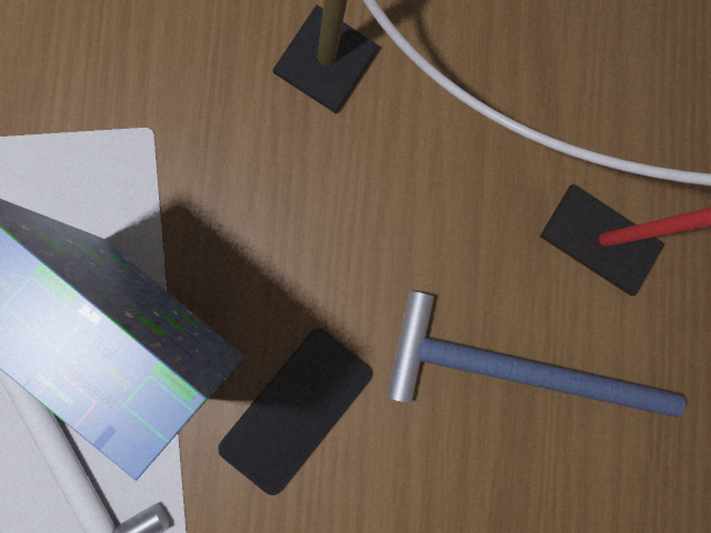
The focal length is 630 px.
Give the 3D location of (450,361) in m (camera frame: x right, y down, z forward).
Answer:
(0.096, 0.096, 0.640)

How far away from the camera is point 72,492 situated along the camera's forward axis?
1.935 ft

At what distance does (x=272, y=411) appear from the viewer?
0.633 metres

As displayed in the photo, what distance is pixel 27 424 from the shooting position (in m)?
0.592

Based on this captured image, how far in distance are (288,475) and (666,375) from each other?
1.375 feet

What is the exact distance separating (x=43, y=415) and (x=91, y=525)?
0.367 ft

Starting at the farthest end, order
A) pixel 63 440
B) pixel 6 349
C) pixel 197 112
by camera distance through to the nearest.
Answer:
pixel 197 112
pixel 63 440
pixel 6 349

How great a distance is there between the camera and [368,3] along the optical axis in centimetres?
50.3

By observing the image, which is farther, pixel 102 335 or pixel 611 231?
pixel 611 231

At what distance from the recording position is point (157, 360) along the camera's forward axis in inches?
13.25

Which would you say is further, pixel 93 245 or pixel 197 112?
pixel 197 112

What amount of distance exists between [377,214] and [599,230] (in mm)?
239

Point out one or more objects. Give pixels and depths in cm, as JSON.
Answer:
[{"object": "hammer", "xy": [508, 368], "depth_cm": 64.4}, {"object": "box", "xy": [101, 339], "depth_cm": 33.4}, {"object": "phone", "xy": [294, 412], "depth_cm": 63.5}]

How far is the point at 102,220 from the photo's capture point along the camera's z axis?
2.079ft

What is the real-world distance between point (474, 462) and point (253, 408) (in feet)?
0.776

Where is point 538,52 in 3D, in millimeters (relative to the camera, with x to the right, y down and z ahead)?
(202, -236, 698)

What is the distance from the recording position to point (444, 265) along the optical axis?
2.199ft

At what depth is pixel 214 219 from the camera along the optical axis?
2.124ft
